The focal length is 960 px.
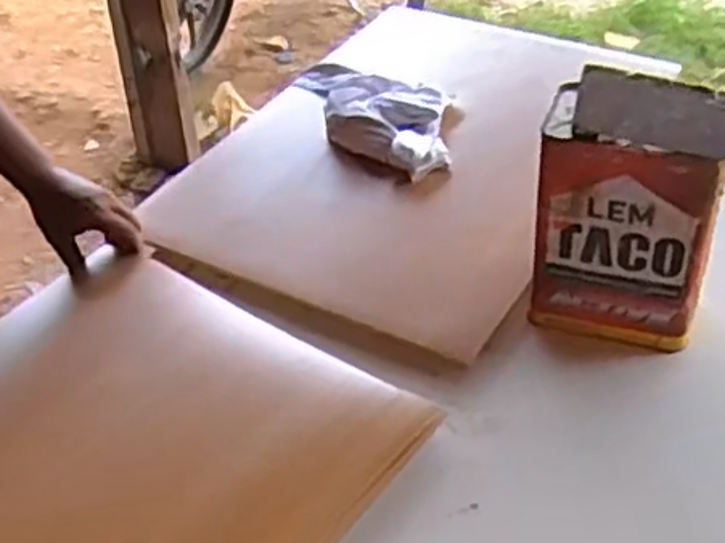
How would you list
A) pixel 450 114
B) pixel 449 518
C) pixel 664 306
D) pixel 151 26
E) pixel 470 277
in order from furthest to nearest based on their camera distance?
pixel 151 26 → pixel 450 114 → pixel 470 277 → pixel 664 306 → pixel 449 518

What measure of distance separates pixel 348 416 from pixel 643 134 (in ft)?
1.252

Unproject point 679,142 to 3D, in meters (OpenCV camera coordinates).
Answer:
(0.288, -0.118, 0.871)

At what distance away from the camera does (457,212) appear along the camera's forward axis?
1.230m

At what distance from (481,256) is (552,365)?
0.177m

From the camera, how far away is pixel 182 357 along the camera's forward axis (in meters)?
0.956

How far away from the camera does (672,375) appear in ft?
3.266

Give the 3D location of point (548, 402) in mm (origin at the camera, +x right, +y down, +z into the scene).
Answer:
(186, 131, 958)

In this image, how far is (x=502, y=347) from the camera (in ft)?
3.381

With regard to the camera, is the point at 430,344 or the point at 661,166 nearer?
the point at 661,166

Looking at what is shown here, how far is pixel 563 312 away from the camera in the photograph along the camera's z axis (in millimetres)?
1048

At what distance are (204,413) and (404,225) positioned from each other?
441mm

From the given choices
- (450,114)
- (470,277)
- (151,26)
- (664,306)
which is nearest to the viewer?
(664,306)

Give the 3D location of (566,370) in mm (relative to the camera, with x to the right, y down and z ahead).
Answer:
(214, 103, 1005)

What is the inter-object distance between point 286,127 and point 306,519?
2.346 ft

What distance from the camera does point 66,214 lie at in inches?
45.42

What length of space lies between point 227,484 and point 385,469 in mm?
145

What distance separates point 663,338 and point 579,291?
0.100 metres

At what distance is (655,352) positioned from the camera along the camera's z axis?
40.22 inches

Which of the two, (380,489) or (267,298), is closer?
(380,489)

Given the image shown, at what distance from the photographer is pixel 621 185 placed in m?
0.920

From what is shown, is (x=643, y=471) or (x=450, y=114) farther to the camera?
(x=450, y=114)

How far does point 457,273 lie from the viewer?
1120 mm
